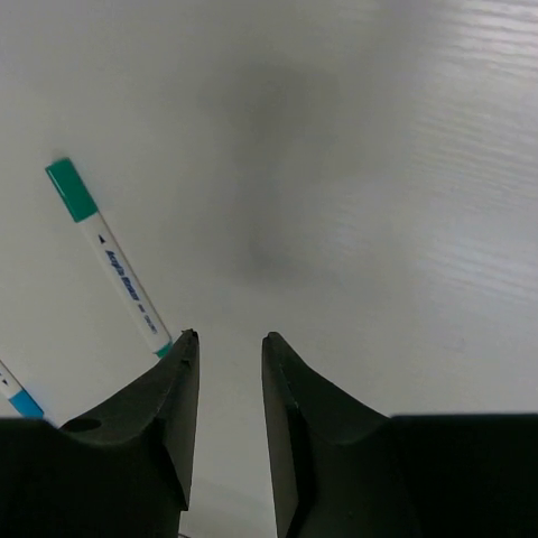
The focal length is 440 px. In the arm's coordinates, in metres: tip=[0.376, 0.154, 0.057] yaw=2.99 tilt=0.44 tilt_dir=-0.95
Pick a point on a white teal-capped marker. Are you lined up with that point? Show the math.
White teal-capped marker: at (63, 174)
Going straight down, the gripper lands at: (280, 243)
Offset right in the picture: about -0.109 m
Offset up in the picture: about 0.025 m
Picture right, in the arm's axes = (cos(yaw), sin(yaw)) = (cos(2.99), sin(2.99)) = (-0.989, 0.151)
Picture up, in the arm's axes = (-sin(yaw), cos(yaw)) = (-0.151, -0.989)
Move = offset right * picture right + offset up * picture up = -0.109 * (-0.989, 0.151) + 0.025 * (-0.151, -0.989) = (0.104, -0.041) m
Target = tip + move = (0.376, 0.154) + (0.104, -0.041) = (0.480, 0.113) m
Distance to move = sqrt(0.104^2 + (-0.041)^2) = 0.112 m
Lined up (within 0.02 m)? 0.112 >= 0.02, so no
